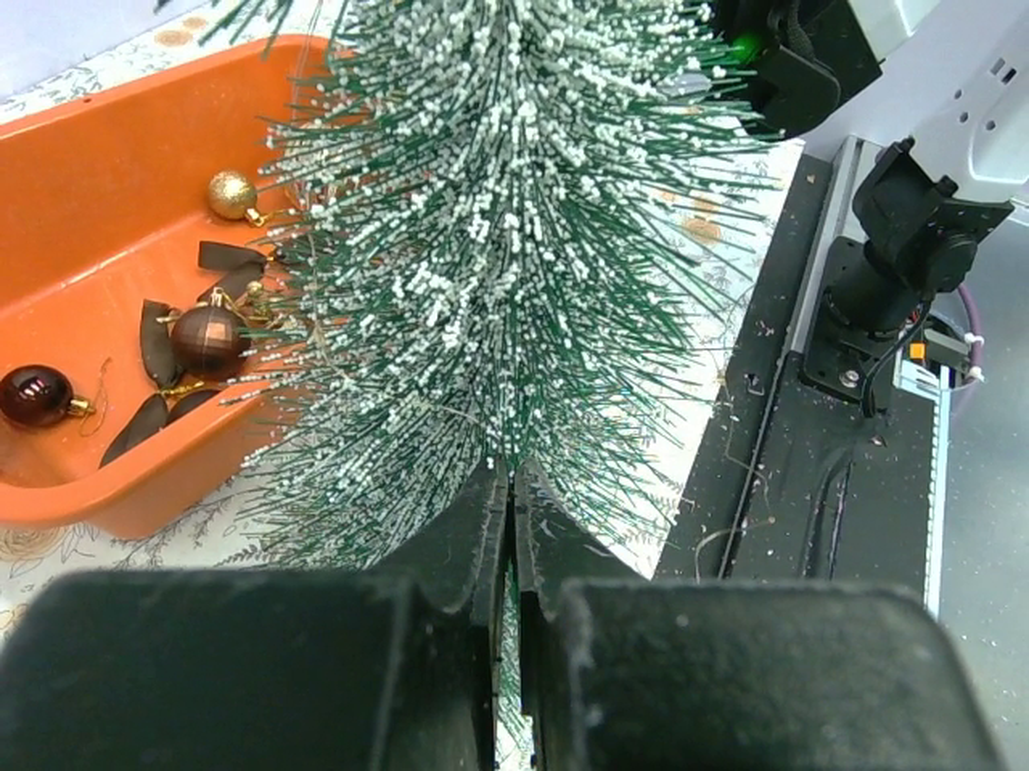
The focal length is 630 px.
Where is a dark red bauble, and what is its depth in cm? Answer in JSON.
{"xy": [209, 341], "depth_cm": 39.4}
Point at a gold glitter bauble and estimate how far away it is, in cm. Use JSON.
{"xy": [230, 191], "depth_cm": 49.1}
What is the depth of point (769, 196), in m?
0.646
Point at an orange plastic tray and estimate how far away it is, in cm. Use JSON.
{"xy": [105, 217], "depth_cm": 45.4}
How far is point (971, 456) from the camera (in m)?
0.468
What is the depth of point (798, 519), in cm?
42.0
